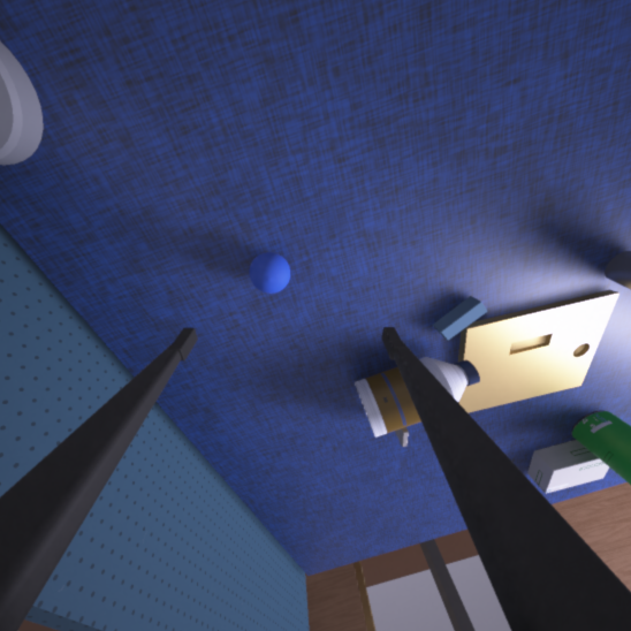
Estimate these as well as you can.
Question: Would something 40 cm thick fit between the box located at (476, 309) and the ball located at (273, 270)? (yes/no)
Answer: No

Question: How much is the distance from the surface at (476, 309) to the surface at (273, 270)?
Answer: 24 cm

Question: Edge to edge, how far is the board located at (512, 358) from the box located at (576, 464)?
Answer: 17 cm

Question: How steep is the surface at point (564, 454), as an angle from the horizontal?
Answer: 90 degrees

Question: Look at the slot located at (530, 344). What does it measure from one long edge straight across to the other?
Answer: 2 cm

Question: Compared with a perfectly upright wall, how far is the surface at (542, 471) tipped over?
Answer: 0 degrees

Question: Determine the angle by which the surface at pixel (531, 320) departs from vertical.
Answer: 89 degrees

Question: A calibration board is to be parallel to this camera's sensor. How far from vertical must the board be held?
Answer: 62 degrees

